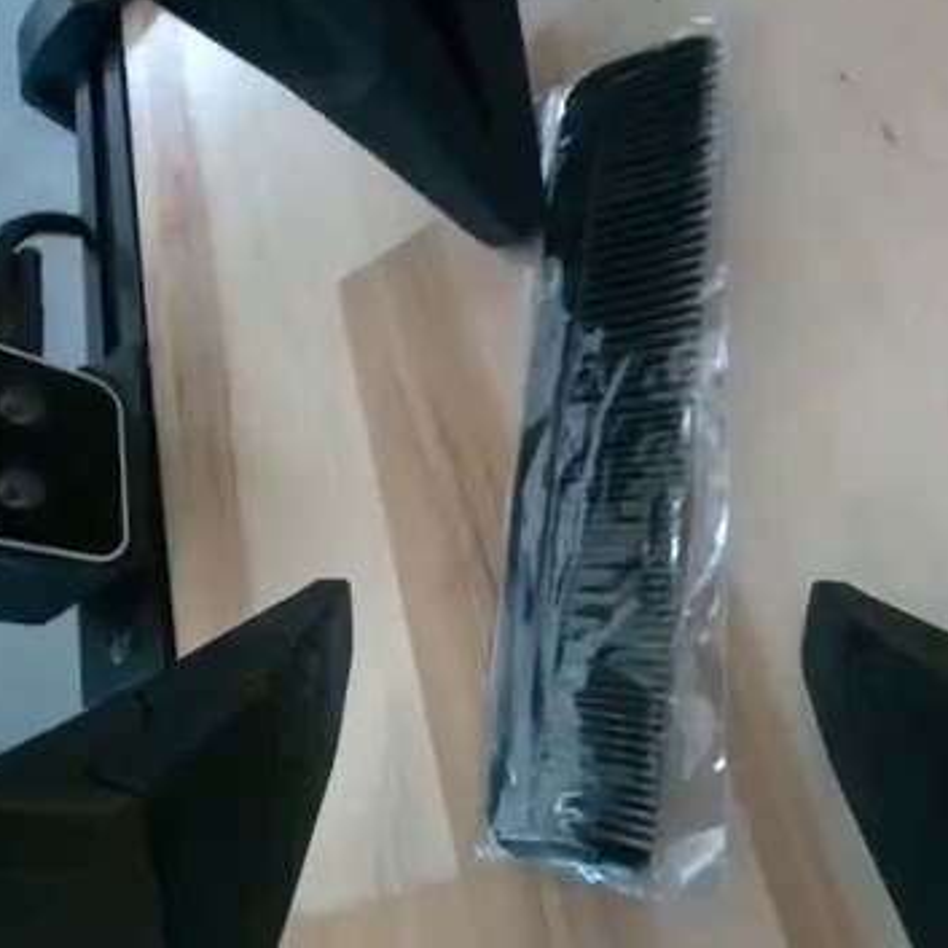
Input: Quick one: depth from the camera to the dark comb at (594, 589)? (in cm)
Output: 13 cm
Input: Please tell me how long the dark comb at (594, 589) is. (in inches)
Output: 5 in
